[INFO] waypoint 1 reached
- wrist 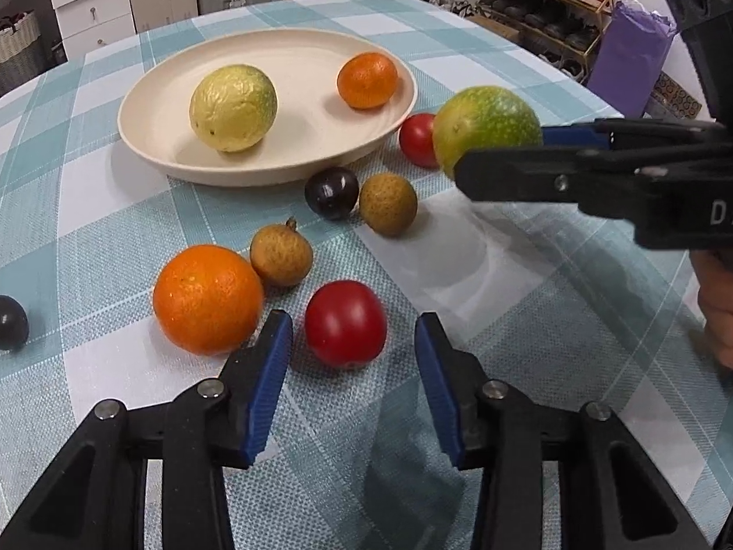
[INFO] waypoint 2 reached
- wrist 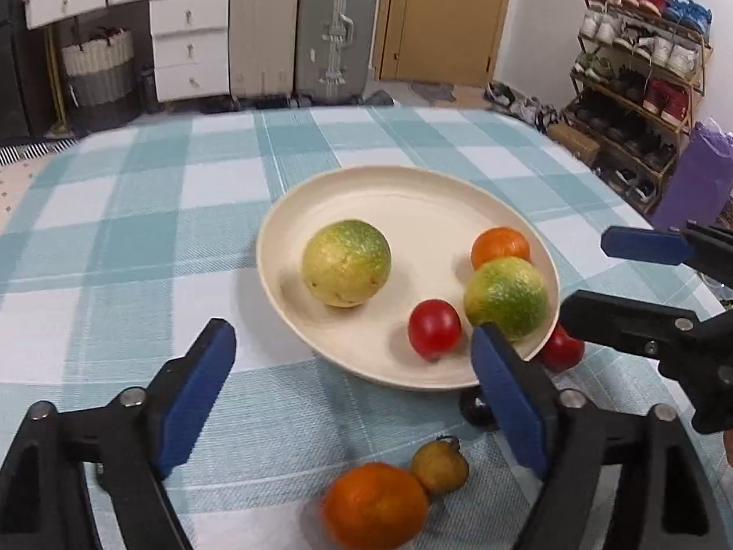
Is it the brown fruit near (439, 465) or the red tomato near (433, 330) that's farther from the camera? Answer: The red tomato is farther.
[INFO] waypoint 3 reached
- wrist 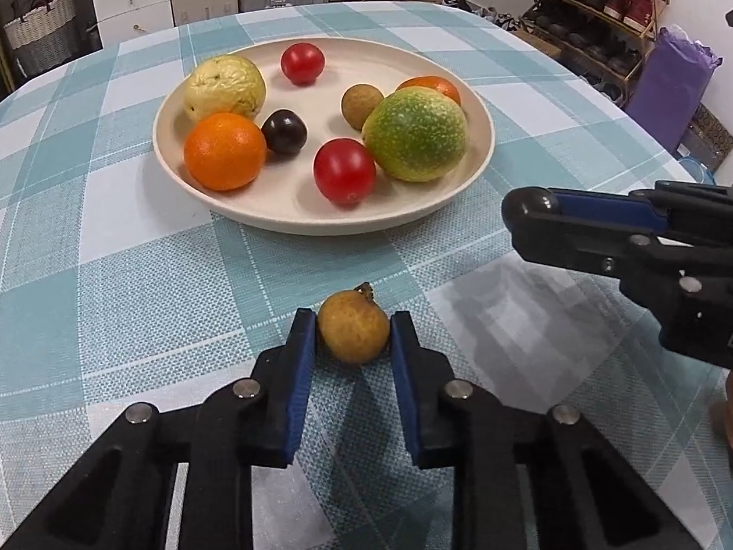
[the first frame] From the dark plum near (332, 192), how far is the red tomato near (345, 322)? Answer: Approximately 8.1 centimetres.
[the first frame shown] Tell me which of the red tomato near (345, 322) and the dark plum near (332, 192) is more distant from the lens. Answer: The dark plum, by depth.
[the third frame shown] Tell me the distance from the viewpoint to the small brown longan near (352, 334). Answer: It's roughly 12.9 centimetres from the lens.
